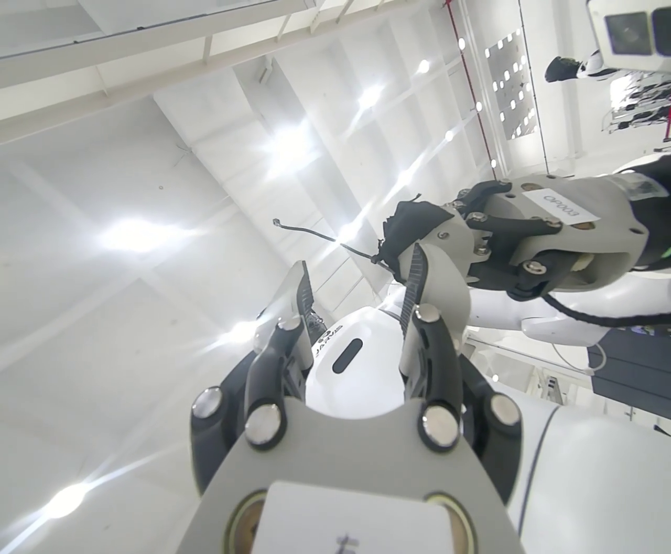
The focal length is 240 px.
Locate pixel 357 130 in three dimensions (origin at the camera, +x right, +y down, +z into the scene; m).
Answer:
(0.031, -1.946, 3.522)

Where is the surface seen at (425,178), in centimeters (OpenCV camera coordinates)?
(134.5, -154.9, 446.1)

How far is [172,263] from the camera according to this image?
2.369 meters

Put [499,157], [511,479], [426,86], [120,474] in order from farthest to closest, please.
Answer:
[499,157], [426,86], [120,474], [511,479]

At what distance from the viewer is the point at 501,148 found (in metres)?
5.653

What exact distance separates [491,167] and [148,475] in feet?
25.875

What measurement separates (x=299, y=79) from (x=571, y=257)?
3746 mm

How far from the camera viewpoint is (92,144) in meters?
2.091

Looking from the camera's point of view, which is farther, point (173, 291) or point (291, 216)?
point (291, 216)

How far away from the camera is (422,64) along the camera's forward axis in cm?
415.8

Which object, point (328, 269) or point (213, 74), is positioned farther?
point (328, 269)

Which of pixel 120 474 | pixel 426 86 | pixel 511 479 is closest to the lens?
pixel 511 479

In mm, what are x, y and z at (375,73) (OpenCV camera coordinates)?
(310, -2883, 3630)

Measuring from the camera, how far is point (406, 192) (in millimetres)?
4200

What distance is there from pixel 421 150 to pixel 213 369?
4679mm

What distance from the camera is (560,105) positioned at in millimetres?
4669

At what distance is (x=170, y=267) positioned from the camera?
2.364 meters

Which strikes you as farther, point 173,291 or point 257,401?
point 173,291

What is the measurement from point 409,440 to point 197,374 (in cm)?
331.0

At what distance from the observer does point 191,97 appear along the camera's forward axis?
7.328 ft

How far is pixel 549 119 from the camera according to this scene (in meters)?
4.919

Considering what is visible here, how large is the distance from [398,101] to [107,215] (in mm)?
4102

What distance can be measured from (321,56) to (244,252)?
2859mm
